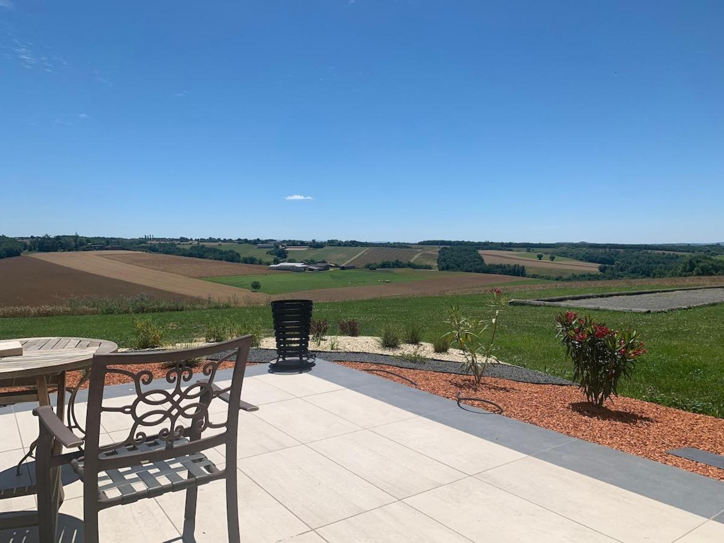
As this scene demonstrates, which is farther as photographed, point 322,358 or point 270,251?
point 270,251

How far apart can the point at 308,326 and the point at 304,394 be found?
1.82 metres

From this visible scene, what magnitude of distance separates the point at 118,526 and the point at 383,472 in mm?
1797

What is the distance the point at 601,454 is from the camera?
4078 millimetres

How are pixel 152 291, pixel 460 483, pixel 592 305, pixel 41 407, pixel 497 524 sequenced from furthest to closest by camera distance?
pixel 152 291, pixel 592 305, pixel 460 483, pixel 497 524, pixel 41 407

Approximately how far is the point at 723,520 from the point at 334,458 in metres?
2.62

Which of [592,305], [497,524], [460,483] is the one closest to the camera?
[497,524]

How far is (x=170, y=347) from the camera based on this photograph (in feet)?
28.0

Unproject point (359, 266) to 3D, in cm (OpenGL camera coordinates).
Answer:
(-28, 68, -6400)

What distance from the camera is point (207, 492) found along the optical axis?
131 inches

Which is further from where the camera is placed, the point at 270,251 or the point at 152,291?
the point at 270,251

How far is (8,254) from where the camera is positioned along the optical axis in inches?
1984

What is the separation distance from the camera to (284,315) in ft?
24.6

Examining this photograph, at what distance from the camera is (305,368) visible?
7094 mm

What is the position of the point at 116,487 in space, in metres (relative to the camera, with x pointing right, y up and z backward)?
(-1.09, -0.96, -2.15)

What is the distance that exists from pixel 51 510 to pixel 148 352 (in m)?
1.09

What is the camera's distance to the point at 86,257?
51.2 metres

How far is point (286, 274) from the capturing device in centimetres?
5181

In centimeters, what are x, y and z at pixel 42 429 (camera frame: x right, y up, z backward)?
(-152, -75, -229)

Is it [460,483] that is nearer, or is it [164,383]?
[460,483]

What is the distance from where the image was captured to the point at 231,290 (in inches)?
1437

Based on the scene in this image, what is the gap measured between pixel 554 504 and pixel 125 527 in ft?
8.86

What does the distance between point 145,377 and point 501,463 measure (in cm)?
285
